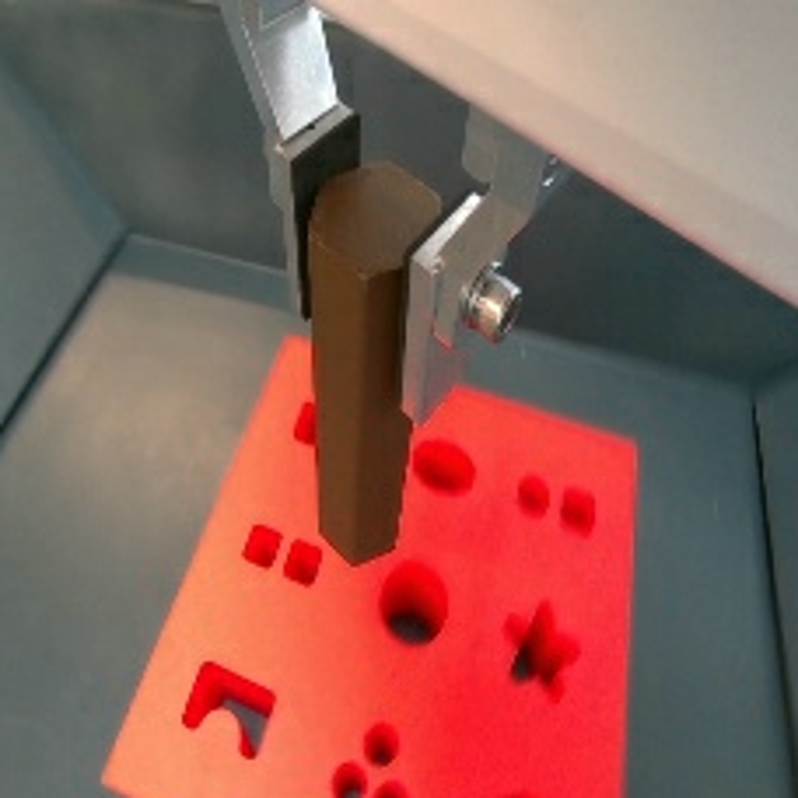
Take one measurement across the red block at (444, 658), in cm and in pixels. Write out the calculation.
Actual size ≈ 22.9 cm
Endpoints: (186, 583), (626, 711)
Size in pixels = sqrt((626 - 186)^2 + (711 - 583)^2) = 458 px
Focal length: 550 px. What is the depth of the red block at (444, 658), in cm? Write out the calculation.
Distance from the camera = focal length * actual size / size in pixels = 550 * 22.9 / 458 = 27.5 cm
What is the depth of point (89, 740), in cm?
31.3
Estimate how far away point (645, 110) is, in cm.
6.3
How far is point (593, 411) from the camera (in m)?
0.40
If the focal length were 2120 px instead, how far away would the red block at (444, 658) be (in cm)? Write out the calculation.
Distance from the camera = focal length * actual size / size in pixels = 2120 * 22.9 / 458 = 106.0 cm
